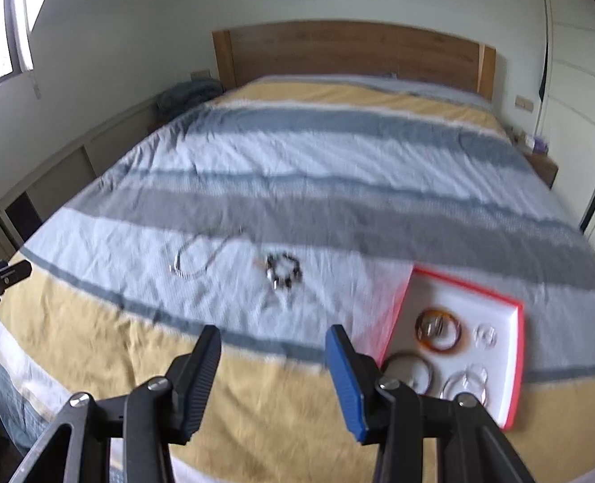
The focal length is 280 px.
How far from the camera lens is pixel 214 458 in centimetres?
22.3

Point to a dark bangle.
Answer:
[407, 372]

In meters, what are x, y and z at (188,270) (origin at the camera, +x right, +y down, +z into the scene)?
(-0.188, 0.049, 0.447)

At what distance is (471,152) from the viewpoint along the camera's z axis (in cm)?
83.1

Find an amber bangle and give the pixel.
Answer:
(439, 326)

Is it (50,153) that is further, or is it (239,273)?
(50,153)

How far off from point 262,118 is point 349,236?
829 mm

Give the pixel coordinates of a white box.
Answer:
[517, 343]

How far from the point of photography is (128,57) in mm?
1238

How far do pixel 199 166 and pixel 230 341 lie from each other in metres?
0.587

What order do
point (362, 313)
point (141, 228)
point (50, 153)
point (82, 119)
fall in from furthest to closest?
point (82, 119)
point (50, 153)
point (141, 228)
point (362, 313)

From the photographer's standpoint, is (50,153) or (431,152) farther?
(50,153)

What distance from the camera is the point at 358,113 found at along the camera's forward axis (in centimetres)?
107.9

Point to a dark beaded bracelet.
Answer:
[284,269]

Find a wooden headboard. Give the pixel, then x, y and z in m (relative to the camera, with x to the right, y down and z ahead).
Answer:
(349, 55), at (0.344, -1.149, 1.391)

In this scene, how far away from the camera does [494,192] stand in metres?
0.620

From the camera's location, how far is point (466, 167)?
0.726m

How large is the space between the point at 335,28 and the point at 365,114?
0.788 m

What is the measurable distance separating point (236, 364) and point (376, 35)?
1.793 meters

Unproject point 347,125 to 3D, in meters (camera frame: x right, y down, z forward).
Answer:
(0.195, -0.438, 0.962)

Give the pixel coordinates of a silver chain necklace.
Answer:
(199, 258)

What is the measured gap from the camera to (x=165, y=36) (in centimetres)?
145.9

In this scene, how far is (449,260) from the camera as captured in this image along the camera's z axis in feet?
1.436
